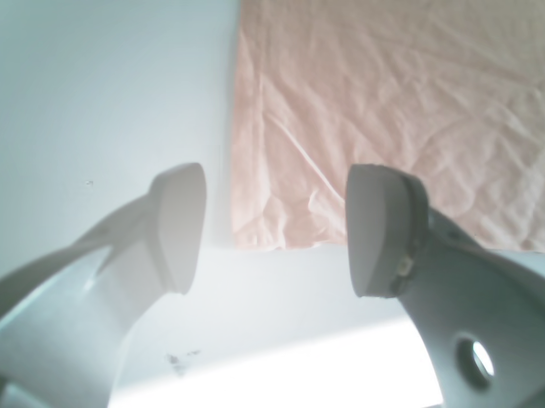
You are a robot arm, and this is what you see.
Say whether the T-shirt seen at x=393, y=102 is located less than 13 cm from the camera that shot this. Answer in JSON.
{"result": false}
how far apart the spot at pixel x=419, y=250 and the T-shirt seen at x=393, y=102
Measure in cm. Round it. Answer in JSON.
{"result_cm": 21}
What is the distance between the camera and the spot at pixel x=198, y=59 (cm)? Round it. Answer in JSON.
{"result_cm": 24}
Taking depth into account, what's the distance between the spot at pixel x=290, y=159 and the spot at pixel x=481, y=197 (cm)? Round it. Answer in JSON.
{"result_cm": 16}
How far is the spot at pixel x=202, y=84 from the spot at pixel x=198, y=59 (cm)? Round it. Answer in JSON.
{"result_cm": 2}
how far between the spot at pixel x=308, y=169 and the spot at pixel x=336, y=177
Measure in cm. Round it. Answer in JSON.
{"result_cm": 2}
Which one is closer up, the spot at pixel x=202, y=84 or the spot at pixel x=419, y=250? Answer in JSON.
{"result": "spot at pixel x=419, y=250"}
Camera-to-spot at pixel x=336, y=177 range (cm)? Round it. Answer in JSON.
{"result_cm": 23}
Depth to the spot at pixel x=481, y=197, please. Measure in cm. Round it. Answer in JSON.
{"result_cm": 25}
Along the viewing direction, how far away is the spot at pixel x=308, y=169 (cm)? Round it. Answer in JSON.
{"result_cm": 23}
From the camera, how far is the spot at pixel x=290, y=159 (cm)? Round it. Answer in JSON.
{"result_cm": 23}
